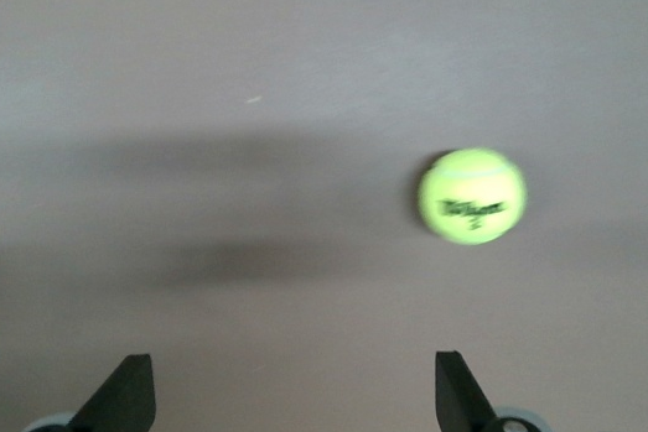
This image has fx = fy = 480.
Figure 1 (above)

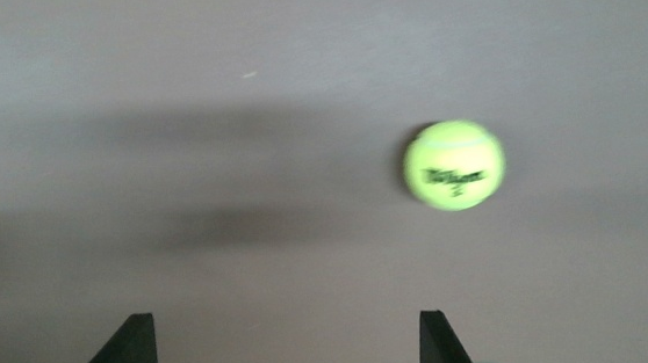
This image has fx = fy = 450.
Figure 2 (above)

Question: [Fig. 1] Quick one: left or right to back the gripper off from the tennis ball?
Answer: Left.

